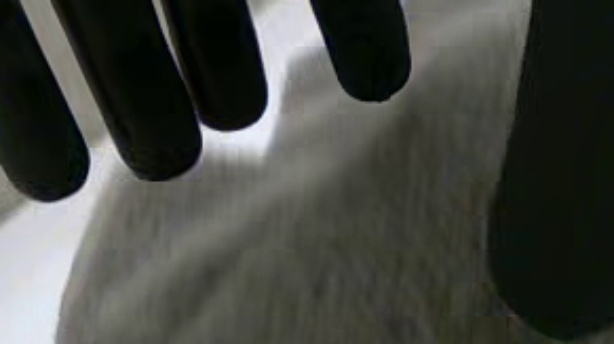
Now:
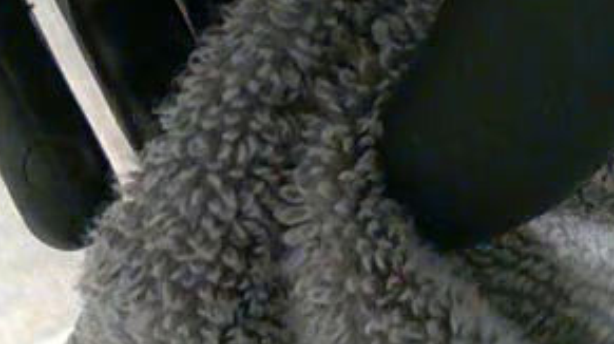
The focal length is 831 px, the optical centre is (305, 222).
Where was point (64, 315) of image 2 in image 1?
out of view
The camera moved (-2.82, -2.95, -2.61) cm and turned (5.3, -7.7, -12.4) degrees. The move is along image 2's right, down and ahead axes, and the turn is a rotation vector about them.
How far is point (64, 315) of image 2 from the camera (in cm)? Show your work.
Match in image 1: out of view, so can't triangulate
Depth by eye ≈ 64.7 cm
